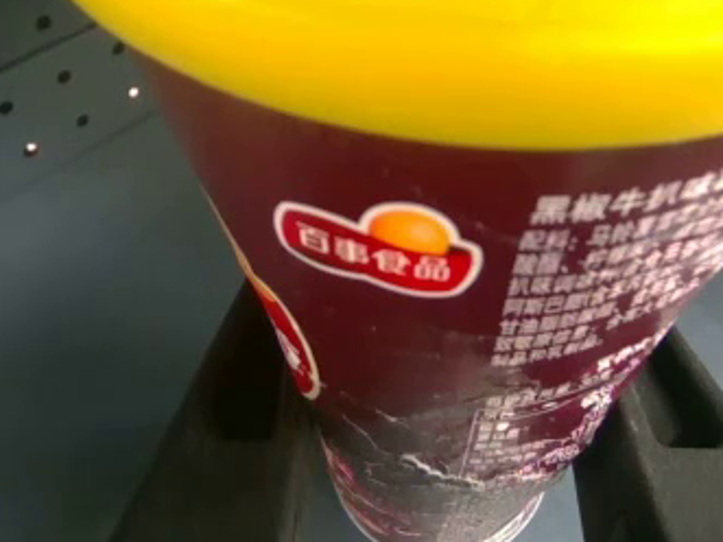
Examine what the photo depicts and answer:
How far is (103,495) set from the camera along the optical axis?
9.25 inches

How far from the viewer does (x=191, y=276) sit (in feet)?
0.92

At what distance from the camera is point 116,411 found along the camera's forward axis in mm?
250

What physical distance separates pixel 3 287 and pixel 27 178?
4.8 centimetres

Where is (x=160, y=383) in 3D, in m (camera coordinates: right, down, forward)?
(-0.072, 0.040, 0.257)

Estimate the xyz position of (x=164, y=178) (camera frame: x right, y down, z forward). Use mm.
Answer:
(-83, -39, 304)

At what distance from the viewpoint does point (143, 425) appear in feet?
0.81

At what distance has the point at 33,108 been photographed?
0.27m

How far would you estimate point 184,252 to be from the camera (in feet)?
0.94

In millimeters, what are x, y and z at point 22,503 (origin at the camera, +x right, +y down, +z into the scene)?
(-109, 75, 232)

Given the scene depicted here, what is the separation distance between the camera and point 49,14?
0.827ft

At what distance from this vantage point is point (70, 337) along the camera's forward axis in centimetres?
26.3

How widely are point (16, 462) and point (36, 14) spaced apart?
0.15 metres

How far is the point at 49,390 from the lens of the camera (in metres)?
0.25
